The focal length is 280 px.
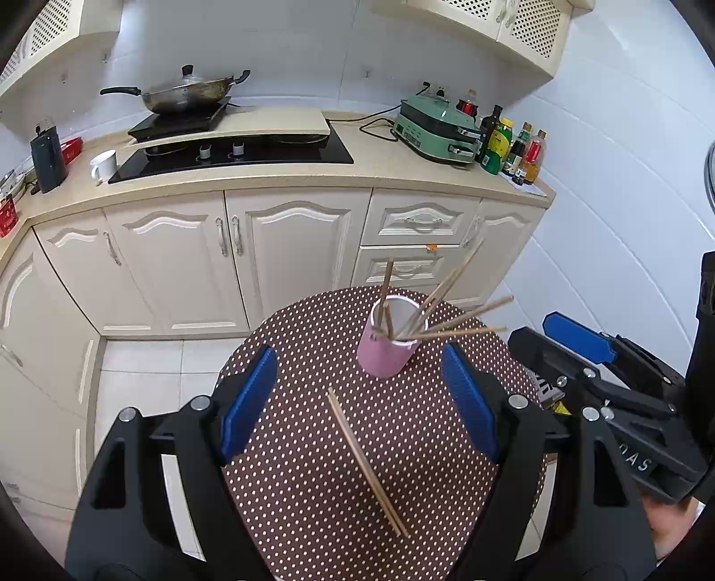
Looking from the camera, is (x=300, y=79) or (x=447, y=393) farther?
(x=300, y=79)

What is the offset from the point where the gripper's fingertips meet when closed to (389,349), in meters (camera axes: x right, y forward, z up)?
(0.040, 0.218, -0.061)

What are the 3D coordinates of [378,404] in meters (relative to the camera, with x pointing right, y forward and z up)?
(0.029, 0.376, -0.189)

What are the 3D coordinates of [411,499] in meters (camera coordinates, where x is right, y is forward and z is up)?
(0.071, 0.275, -0.300)

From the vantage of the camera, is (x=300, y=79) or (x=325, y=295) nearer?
(x=325, y=295)

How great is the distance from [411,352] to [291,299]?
0.720 m

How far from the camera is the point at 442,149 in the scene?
0.826m

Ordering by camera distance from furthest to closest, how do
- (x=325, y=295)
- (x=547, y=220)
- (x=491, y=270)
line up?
1. (x=491, y=270)
2. (x=547, y=220)
3. (x=325, y=295)

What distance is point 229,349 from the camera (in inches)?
42.45

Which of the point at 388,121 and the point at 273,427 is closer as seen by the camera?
the point at 273,427

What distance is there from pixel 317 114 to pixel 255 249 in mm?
496

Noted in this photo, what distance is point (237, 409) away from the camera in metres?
0.075

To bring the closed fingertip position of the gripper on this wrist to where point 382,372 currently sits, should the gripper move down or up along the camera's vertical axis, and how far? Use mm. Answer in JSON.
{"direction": "down", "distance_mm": 110}

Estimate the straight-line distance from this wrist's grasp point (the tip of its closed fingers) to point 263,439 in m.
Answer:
0.288

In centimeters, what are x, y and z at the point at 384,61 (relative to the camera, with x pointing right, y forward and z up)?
(10.6, 90.0, 90.6)

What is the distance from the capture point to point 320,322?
464mm

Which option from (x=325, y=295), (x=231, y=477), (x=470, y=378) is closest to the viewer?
(x=470, y=378)

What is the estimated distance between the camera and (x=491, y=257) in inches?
44.01

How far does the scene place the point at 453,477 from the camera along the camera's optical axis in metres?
0.301

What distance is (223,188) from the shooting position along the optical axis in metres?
0.610

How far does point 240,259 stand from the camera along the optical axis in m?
0.799

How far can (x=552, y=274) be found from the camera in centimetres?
98.4

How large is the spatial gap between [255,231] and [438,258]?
0.669 m

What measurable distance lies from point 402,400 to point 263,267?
0.634 meters

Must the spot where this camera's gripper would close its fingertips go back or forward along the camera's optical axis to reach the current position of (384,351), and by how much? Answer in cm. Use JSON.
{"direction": "forward", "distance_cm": 22.3}

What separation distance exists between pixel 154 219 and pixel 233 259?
0.929 ft

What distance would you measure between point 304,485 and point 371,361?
0.667 feet
